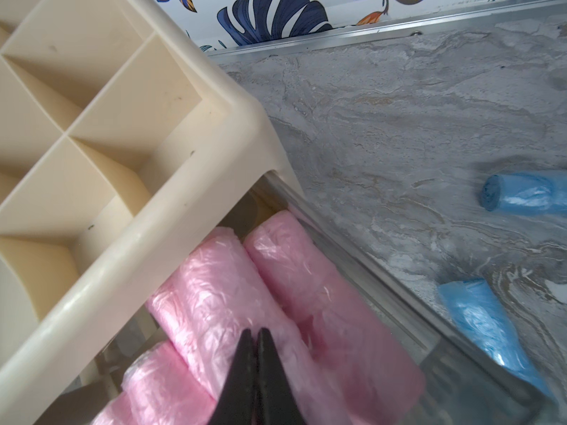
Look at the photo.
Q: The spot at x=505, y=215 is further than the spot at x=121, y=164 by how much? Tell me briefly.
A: Just about 17.0 centimetres.
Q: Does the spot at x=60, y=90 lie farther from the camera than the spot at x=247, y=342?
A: Yes
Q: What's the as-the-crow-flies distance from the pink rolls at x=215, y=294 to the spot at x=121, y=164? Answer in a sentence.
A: I'd say 7.5 centimetres.
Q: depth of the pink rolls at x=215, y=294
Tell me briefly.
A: Around 10.0 centimetres.
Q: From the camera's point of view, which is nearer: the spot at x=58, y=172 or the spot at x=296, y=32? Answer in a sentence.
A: I'd say the spot at x=58, y=172.
